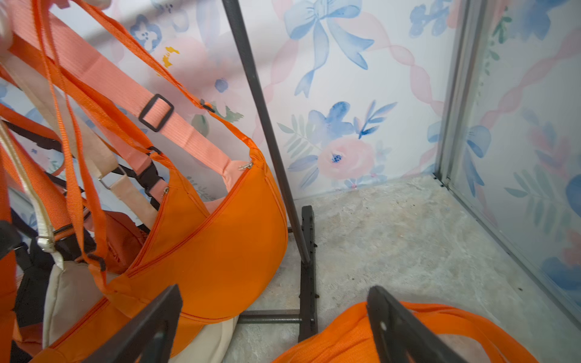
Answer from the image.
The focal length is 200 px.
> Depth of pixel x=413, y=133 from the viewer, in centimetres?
49.9
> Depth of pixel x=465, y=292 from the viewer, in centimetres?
32.6
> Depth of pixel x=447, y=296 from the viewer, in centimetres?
32.9
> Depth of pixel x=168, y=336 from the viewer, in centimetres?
8.4
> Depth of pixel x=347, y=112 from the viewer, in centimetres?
48.1
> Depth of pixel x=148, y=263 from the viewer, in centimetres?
31.2
